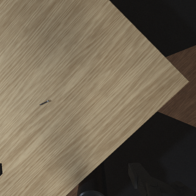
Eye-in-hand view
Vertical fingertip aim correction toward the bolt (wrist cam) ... up
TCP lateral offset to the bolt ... 91 mm left
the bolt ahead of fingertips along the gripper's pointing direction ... 242 mm
